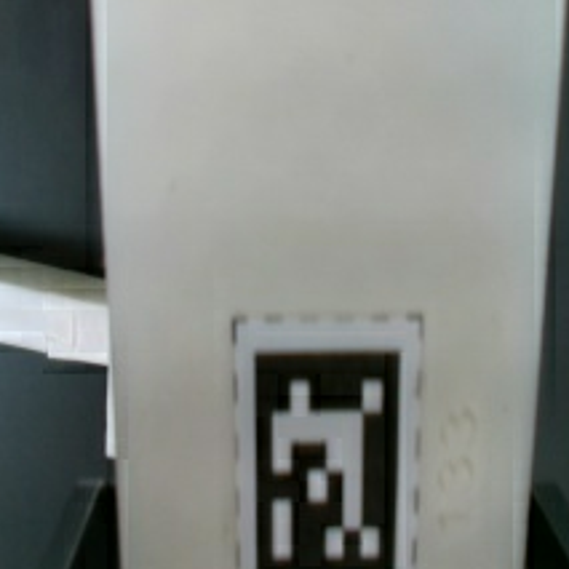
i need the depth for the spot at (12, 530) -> Depth: 28.8 centimetres.
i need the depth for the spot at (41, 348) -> Depth: 24.7 centimetres.
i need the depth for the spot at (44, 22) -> Depth: 24.5 centimetres.
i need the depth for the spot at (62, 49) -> Depth: 24.8 centimetres.
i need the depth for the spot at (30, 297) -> Depth: 24.3 centimetres.
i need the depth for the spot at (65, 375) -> Depth: 27.5 centimetres.
